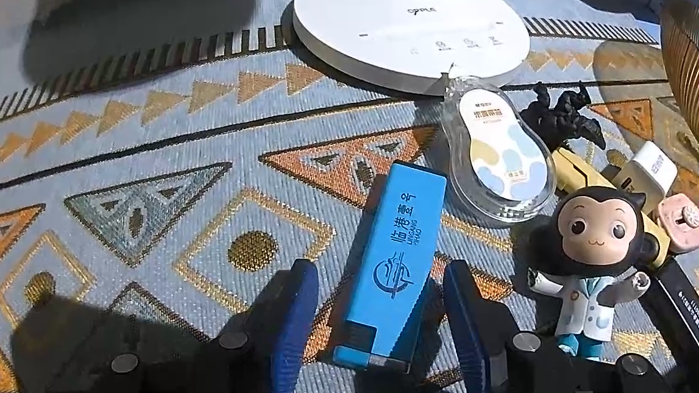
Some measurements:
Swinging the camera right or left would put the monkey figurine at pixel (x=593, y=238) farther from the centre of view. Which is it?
Left.
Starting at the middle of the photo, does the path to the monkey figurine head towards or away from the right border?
Towards.
